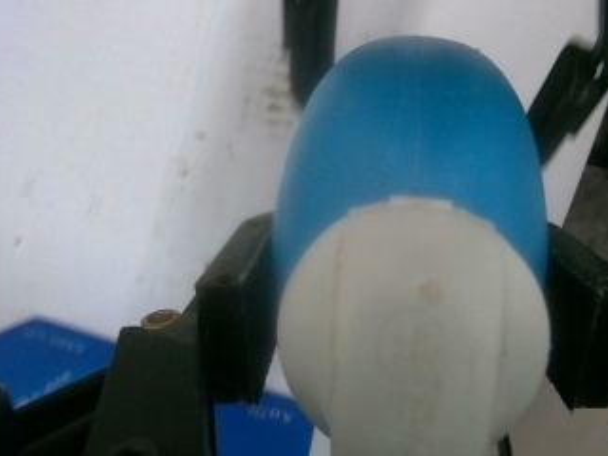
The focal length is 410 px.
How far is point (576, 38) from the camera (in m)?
0.302
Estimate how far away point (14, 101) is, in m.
0.315
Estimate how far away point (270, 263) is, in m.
0.086
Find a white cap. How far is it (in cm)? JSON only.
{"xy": [413, 337], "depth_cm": 5.6}
